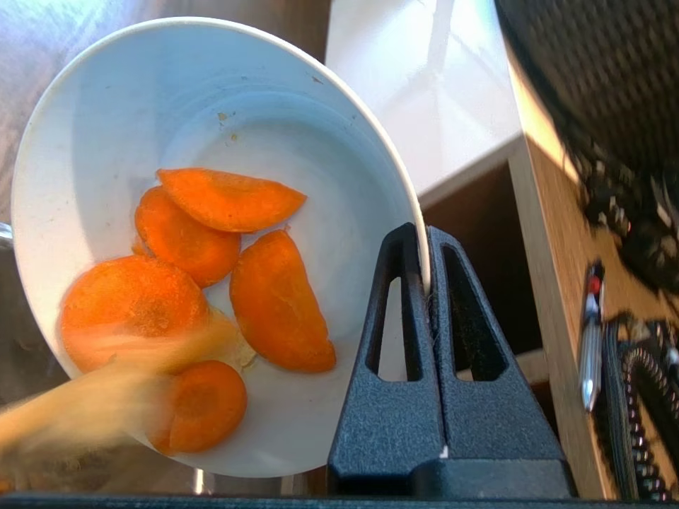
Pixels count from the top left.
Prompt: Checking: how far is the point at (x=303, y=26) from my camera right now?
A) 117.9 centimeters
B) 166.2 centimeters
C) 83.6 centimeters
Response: A

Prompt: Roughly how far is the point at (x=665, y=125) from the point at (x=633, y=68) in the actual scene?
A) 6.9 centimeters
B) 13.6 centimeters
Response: A

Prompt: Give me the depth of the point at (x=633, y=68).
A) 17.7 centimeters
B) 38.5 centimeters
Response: B

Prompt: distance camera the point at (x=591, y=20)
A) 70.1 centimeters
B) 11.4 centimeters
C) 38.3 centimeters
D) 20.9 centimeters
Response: C

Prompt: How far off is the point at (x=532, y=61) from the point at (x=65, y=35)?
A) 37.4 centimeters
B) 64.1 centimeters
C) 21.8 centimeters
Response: B

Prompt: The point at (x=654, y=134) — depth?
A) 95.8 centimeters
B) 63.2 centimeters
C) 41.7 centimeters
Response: C

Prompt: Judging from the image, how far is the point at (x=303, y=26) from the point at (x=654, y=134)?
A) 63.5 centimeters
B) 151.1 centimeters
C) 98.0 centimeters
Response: C

